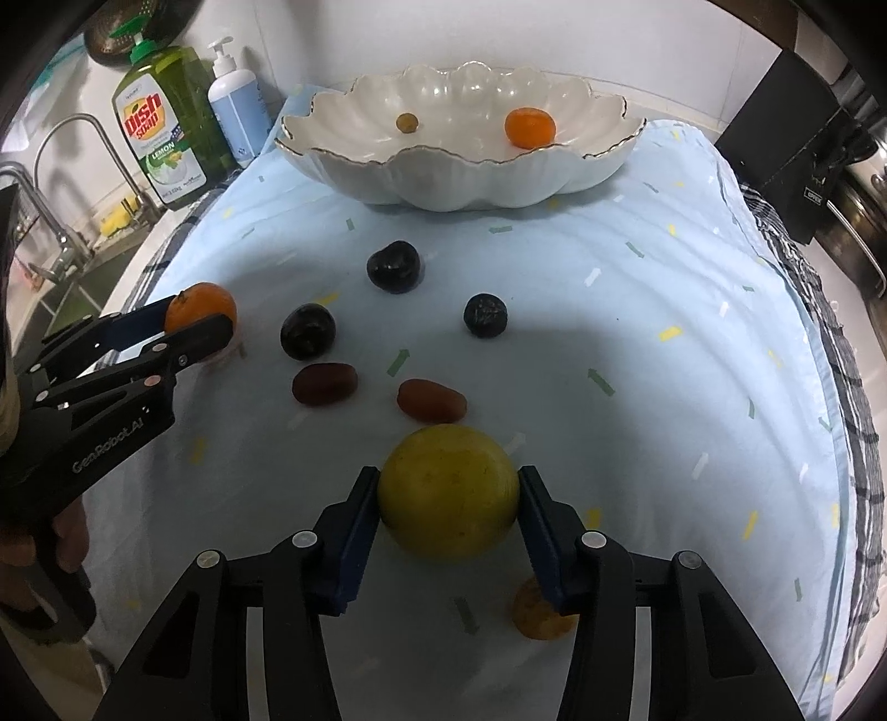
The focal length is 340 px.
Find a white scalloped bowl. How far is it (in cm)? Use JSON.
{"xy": [460, 161], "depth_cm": 13.7}
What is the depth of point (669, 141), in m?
0.259
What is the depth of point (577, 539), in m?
0.076
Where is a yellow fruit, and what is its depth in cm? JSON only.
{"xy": [448, 486], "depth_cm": 9.4}
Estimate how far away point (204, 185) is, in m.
0.284
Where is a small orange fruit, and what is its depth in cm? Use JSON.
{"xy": [531, 128], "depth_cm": 22.7}
